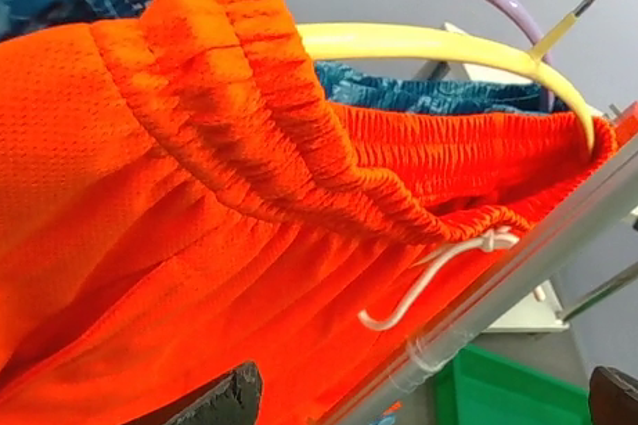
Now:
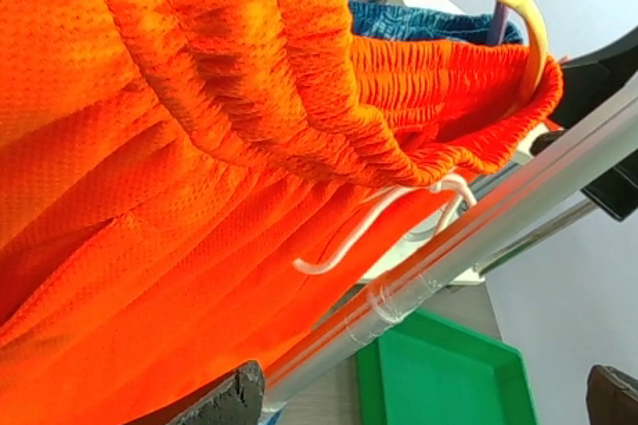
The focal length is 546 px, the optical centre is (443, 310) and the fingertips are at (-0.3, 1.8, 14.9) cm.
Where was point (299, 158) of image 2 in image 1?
[330, 216]
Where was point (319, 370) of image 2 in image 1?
[371, 416]
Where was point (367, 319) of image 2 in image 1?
[407, 367]
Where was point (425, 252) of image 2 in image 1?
[456, 302]
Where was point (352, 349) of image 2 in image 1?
[396, 396]
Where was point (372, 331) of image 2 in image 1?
[413, 379]
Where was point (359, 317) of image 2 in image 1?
[399, 366]
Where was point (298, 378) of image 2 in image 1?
[352, 423]
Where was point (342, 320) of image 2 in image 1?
[386, 368]
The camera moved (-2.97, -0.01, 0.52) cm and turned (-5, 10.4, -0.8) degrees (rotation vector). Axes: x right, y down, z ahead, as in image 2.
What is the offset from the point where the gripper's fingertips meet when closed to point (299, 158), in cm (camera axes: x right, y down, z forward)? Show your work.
In image 1: (330, 216)
Lens distortion: small
Corrected for the turn = (330, 216) rotated by (5, -10.4, 0.8) degrees = (220, 157)
Disparity in x = 220 - 299 = -79 px
Pixels from centre = 220 - 443 = -223 px
Depth = (focal length * move right - pixels from centre * move ahead) / disparity = (546 * (-2.97) - (-223) * 0.52) / (-79) = (-1621.62 - (-115.96)) / (-79) = -1505.66 / (-79) = 19.1 cm
Right of the camera = (x - centre x) * depth / focal length = (299 - 443) * 19.1 / 546 = -5.0 cm
Down from the camera = (y - centre y) * depth / focal length = (158 - 310) * 19.1 / 546 = -5.3 cm
Offset = (right, down, depth) - fingertips = (-5.0, -5.3, 19.1) - (-0.3, 1.8, 14.9) = (-4.7, -7.1, 4.2) cm
Would closing now pinch that exact spot? no
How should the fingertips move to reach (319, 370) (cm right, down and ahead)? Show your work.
In image 1: (371, 416)
Lens distortion: small
Corrected for the turn = (371, 416) rotated by (5, -10.4, 0.8) degrees = (267, 369)
Disparity in x = 267 - 319 = -52 px
Pixels from centre = 267 - 443 = -176 px
Depth = (focal length * move right - pixels from centre * move ahead) / disparity = (546 * (-2.97) - (-176) * 0.52) / (-52) = (-1621.62 - (-91.52)) / (-52) = -1530.1 / (-52) = 29.4 cm
Right of the camera = (x - centre x) * depth / focal length = (319 - 443) * 29.4 / 546 = -6.7 cm
Down from the camera = (y - centre y) * depth / focal length = (370 - 310) * 29.4 / 546 = 3.2 cm
Offset = (right, down, depth) - fingertips = (-6.7, 3.2, 29.4) - (-0.3, 1.8, 14.9) = (-6.4, 1.4, 14.5) cm
Would closing now pinch that exact spot? no
